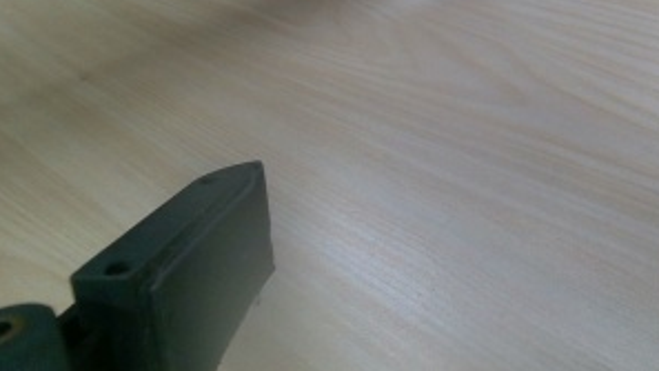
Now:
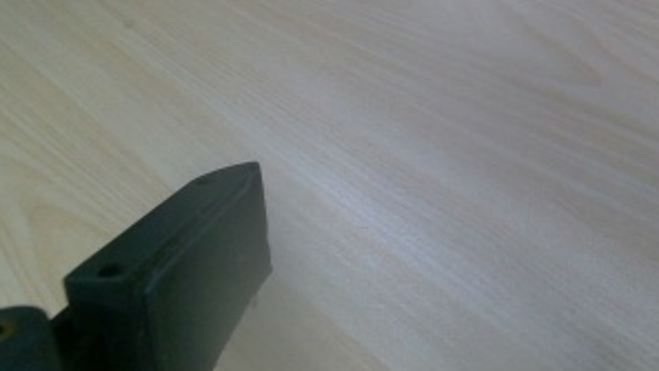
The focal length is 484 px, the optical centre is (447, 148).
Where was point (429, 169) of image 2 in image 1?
[369, 195]
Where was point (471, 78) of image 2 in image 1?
[408, 107]
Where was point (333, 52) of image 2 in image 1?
[280, 91]
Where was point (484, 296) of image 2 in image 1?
[421, 308]
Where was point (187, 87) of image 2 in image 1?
[142, 134]
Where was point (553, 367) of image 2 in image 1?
[484, 369]
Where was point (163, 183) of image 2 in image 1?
[120, 226]
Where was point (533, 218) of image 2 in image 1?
[465, 233]
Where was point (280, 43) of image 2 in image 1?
[230, 85]
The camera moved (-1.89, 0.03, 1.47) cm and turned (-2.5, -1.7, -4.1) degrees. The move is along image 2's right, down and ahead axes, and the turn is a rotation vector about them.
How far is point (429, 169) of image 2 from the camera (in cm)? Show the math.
Same point in image 1: (369, 195)
Lens distortion: small
Corrected for the turn = (369, 195) rotated by (2.5, 1.7, 4.1) degrees = (381, 168)
Shift in x = 381 - 429 = -48 px
Pixels from centre = 381 - 447 = -66 px
Depth = (focal length · move right - pixels from centre · move ahead) / shift = (484 · (-1.89) - (-66) · 1.47) / (-48) = (-914.76 - (-97.02)) / (-48) = -817.74 / (-48) = 17.0 cm
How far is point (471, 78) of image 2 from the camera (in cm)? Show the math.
Same point in image 1: (408, 107)
Lens distortion: small
Corrected for the turn = (408, 107) rotated by (2.5, 1.7, 4.1) degrees = (426, 84)
Shift in x = 426 - 471 = -45 px
Pixels from centre = 426 - 447 = -21 px
Depth = (focal length · move right - pixels from centre · move ahead) / shift = (484 · (-1.89) - (-21) · 1.47) / (-45) = (-914.76 - (-30.87)) / (-45) = -883.89 / (-45) = 19.6 cm
